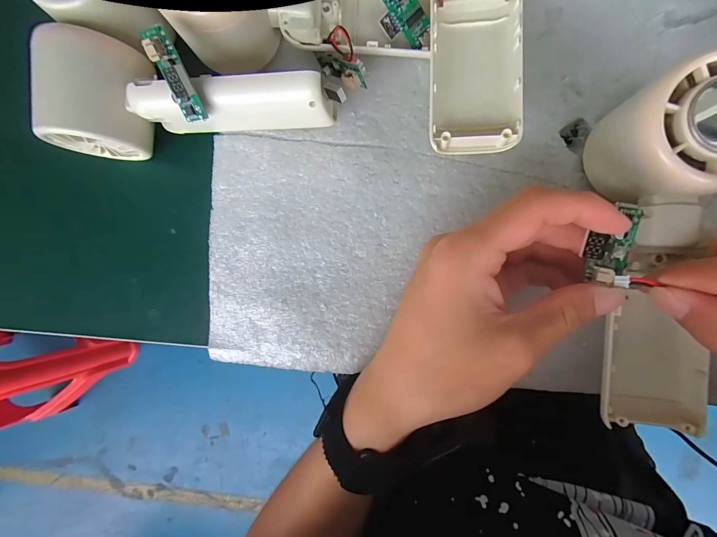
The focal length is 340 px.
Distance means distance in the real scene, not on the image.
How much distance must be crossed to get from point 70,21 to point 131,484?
4.128ft

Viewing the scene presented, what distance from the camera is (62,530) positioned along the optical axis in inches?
39.77

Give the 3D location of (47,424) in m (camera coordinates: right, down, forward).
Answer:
(-0.931, 0.468, 1.011)

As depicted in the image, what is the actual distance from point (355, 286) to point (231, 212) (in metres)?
0.089

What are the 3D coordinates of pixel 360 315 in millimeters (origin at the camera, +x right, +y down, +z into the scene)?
(1, 28, 203)

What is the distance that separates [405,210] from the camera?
0.198 meters

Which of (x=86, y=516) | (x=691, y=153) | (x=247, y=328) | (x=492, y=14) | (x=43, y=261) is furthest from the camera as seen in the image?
(x=86, y=516)

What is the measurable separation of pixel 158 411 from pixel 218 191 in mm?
1175

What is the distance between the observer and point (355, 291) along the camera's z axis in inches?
8.00

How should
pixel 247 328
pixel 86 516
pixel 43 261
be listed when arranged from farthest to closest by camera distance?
pixel 86 516
pixel 43 261
pixel 247 328

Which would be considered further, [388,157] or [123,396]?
[123,396]

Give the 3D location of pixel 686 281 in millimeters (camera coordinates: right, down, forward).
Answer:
(134, 5, 138)

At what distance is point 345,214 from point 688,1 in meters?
0.216

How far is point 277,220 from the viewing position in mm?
205

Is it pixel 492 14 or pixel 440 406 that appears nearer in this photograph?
pixel 440 406

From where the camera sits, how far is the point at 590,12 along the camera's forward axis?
0.184m

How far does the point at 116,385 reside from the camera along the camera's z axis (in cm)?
105.5

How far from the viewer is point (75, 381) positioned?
2.970 ft

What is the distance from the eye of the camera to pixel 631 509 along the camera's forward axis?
23.6 cm

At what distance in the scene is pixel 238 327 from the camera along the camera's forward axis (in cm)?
21.5

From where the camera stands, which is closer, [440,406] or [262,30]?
[440,406]

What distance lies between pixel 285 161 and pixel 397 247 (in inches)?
3.34

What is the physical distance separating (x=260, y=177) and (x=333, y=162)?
4.5 cm
